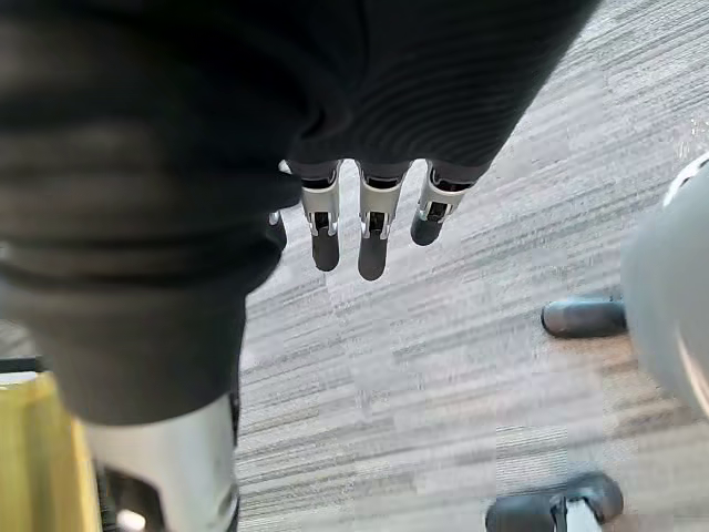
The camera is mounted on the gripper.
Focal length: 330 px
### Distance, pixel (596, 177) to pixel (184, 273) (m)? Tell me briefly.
Just about 0.597 m.

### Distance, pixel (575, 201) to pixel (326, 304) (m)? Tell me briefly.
Just about 0.438 m.

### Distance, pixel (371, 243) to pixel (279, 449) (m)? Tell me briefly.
Just about 0.623 m.

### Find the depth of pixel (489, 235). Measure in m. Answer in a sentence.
It's roughly 0.533 m from the lens.

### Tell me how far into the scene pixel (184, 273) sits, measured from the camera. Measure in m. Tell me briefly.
0.048 m from the camera.

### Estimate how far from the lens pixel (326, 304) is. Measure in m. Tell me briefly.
About 0.644 m.

